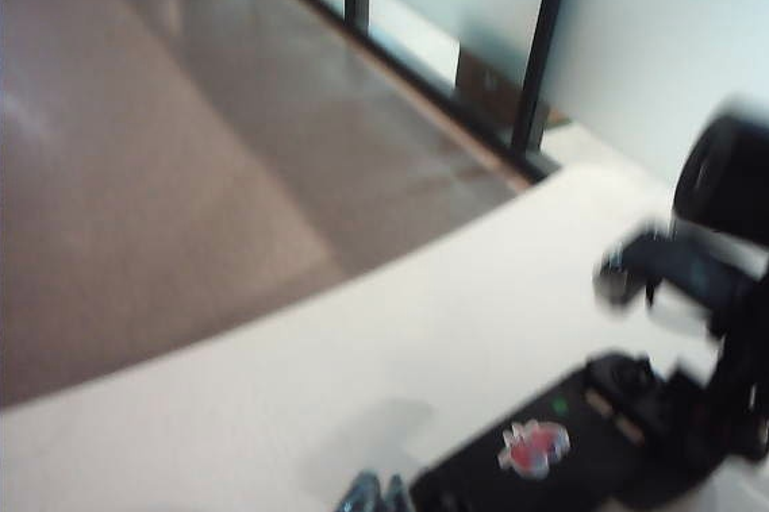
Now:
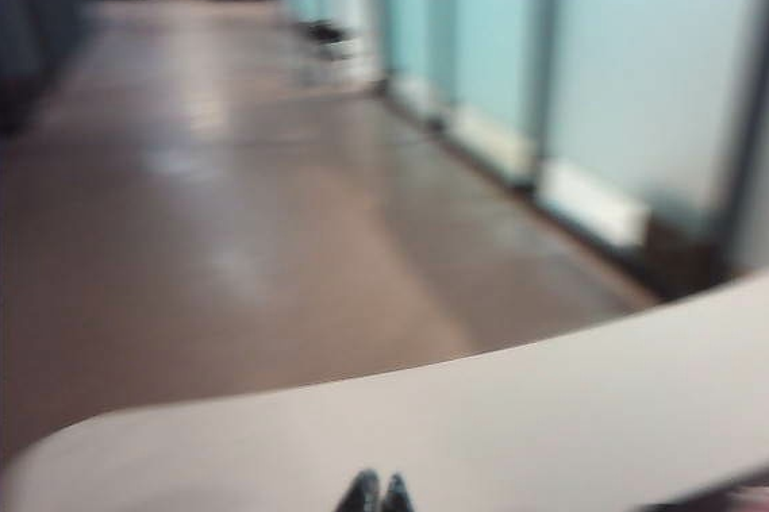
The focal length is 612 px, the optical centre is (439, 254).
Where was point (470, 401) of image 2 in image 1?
[278, 368]
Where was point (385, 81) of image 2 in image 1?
out of view
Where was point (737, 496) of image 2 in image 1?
[498, 441]
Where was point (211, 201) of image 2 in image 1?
out of view
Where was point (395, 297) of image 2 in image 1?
[213, 154]
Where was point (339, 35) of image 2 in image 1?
out of view
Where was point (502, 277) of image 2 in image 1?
[328, 123]
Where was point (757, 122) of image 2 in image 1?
out of view
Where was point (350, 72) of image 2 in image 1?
out of view
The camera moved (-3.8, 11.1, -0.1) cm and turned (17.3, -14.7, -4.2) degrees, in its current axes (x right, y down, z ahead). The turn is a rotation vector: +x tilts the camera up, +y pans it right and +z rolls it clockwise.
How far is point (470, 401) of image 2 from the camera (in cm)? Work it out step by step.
Same point in image 1: (278, 368)
Lens distortion: small
Without the rotation = (278, 368) rotated by (-17.3, 14.7, 4.2) degrees = (416, 562)
Parallax in y = 562 - 401 = 161 px
Pixels from centre = 562 - 254 = 308 px
Depth = (focal length * move down - pixels from centre * move ahead) / parallax = (612 * 11.1 - 308 * (-0.1)) / 161 = (6793.2 - (-30.8)) / 161 = 6824 / 161 = 42.4 cm
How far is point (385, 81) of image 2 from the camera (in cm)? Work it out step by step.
Same point in image 1: out of view, so can't triangulate
Depth: about 417.0 cm
